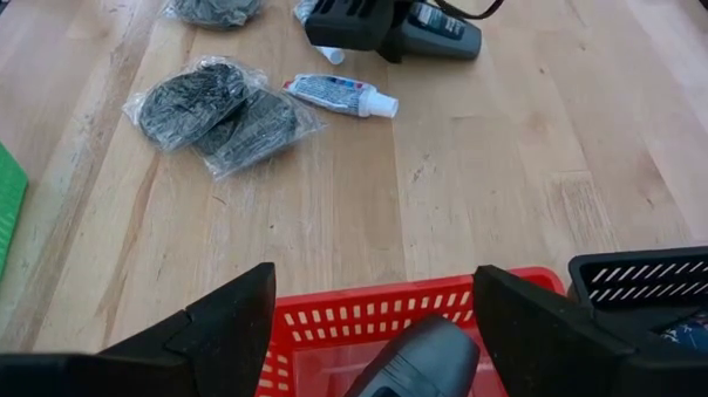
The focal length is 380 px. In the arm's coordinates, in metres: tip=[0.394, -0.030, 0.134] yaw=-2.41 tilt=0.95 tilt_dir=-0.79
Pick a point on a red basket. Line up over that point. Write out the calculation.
Red basket: at (334, 327)
Where the gripper would land: (369, 355)
Gap right in the image ≈ -0.017 m
Gap up in the image ≈ 0.015 m
Image right, in the arm's axes = (cos(yaw), sin(yaw)) = (cos(-2.41), sin(-2.41)) = (-0.744, -0.668)
Image up, in the arm's axes = (-sin(yaw), cos(yaw)) = (0.668, -0.744)
Move = gap right × image right + gap up × image up = -0.017 × (-0.744, -0.668) + 0.015 × (0.668, -0.744) = (0.023, 0.000) m
Target = tip + move = (0.394, -0.030) + (0.023, 0.000) = (0.417, -0.030) m
Distance to move = √(0.023² + 0.000²) = 0.023 m
Lined up to begin with (within 0.02 m)? 0.023 ≥ 0.02, so no
